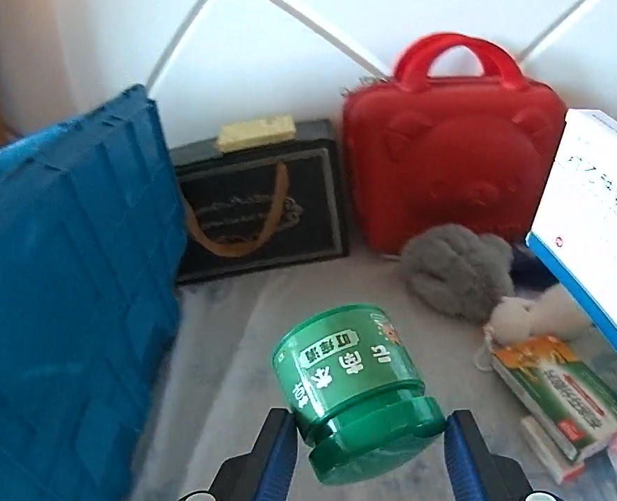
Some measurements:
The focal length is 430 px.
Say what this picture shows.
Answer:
It shows a gripper holding a green jar over a pale surface cluttered with a bag, a red case, boxes and soft fluffy items.
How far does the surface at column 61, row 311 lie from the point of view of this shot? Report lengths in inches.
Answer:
9.8
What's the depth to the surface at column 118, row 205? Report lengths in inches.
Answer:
13.4
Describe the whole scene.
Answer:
A gripper holds a green jar with white Chinese lettering, tilted upside down, above a pale surface. Behind it are a dark bag with a tan handle and a red case with a bear face, standing against a white tiled wall. A blue plastic crate is on the left, and boxes and fluffy items are on the right.
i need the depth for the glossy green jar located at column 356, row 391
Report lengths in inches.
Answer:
4.2
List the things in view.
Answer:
Green jar, blue crate, dark bag, red case, grey fluffy item, white fluffy item, boxes, gripper fingers
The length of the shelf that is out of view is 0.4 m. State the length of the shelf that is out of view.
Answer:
0.4 m
